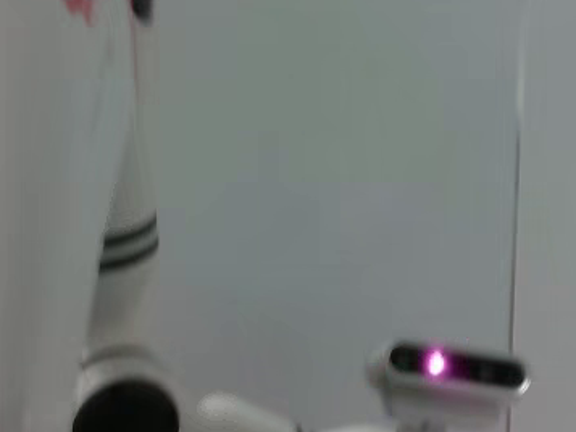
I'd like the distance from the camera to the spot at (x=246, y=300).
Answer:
0.861 metres
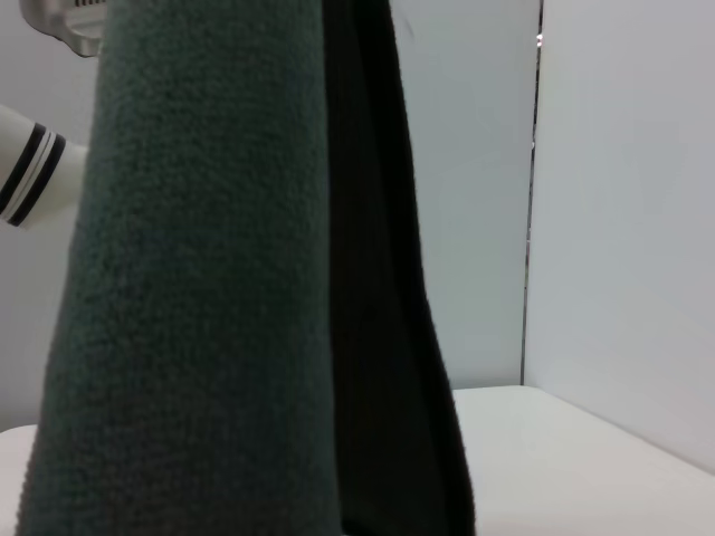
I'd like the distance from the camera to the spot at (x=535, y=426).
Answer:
0.686 metres
